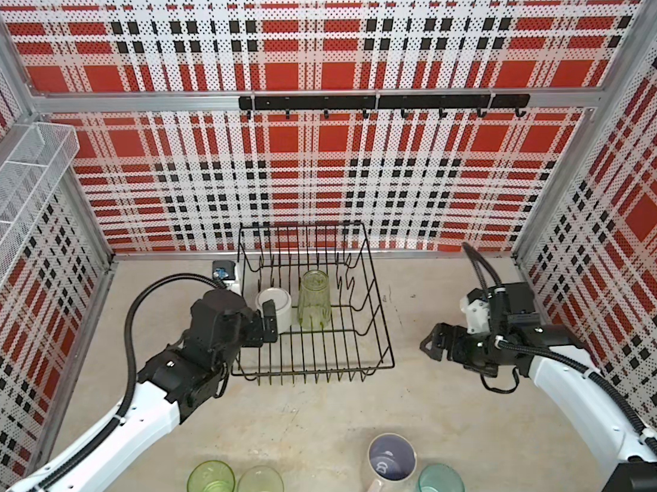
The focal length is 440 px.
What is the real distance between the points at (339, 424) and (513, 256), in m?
0.744
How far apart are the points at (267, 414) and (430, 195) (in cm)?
69.9
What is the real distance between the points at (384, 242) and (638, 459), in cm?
91.3
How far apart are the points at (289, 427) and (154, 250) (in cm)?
68.4
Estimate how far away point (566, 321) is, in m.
1.083
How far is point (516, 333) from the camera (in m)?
0.620
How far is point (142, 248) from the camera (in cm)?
128.2
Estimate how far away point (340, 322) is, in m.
1.056
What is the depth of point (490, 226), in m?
1.215
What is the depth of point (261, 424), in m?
0.917
